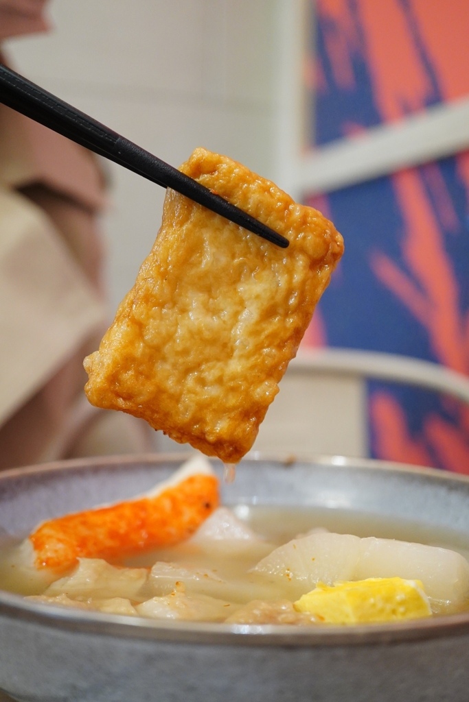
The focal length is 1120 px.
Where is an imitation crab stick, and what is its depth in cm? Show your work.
Location: (130, 522)
Opposite edges: (33, 557), (216, 489)
Span in pixels = √((216 − 33)² + (557 − 489)²) = 195 px
Actual span ≈ 5.6 cm
Depth = focal length × actual span ÷ span in pixels = 1120 × 5.6 ÷ 195 = 32.2 cm
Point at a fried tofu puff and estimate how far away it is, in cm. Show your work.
Location: (215, 312)
Opposite edges: (160, 428), (274, 186)
Span in pixels = √((274 − 160)² + (428 − 186)²) = 268 px
Actual span ≈ 6.8 cm
Depth = focal length × actual span ÷ span in pixels = 1120 × 6.8 ÷ 268 = 28.4 cm
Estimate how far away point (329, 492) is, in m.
0.358
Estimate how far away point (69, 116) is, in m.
0.251
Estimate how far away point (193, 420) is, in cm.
28.7
